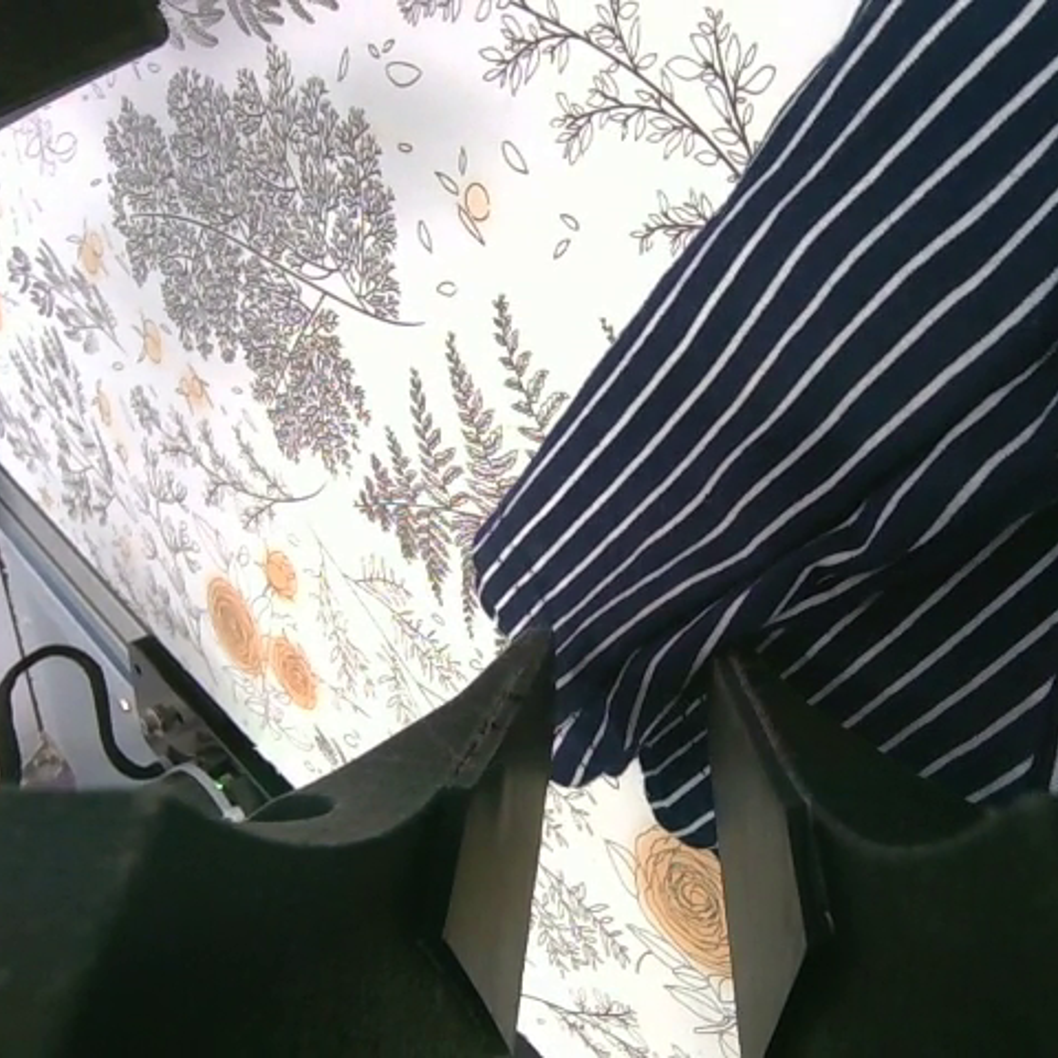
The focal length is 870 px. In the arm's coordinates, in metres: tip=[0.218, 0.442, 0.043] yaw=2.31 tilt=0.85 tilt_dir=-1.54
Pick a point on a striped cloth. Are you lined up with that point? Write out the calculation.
Striped cloth: pixel (968, 428)
Going straight down, the gripper lands at: (634, 647)
Error right in the picture ~ 0.050 m
Error up in the picture ~ 0.045 m
Picture right, in the arm's axes = (cos(yaw), sin(yaw)) = (cos(2.31), sin(2.31)) = (-0.674, 0.739)
Picture up, in the arm's axes = (-sin(yaw), cos(yaw)) = (-0.739, -0.674)
Move = error right * picture right + error up * picture up = 0.050 * (-0.674, 0.739) + 0.045 * (-0.739, -0.674) = (-0.067, 0.007) m
Goal = tip + move = (0.218, 0.442) + (-0.067, 0.007) = (0.151, 0.449) m
Distance to move = sqrt((-0.067)**2 + 0.007**2) = 0.067 m
Lined up (within 0.02 m)? 0.067 >= 0.02, so no
